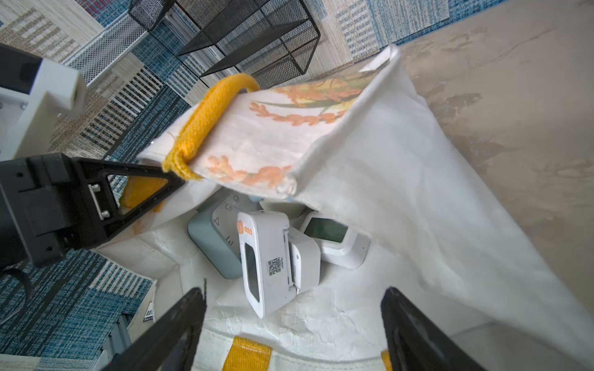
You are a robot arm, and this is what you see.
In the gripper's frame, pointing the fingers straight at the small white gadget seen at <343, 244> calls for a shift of 5.4 cm right and 7.1 cm down.
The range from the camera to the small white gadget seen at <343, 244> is 23.0 cm.
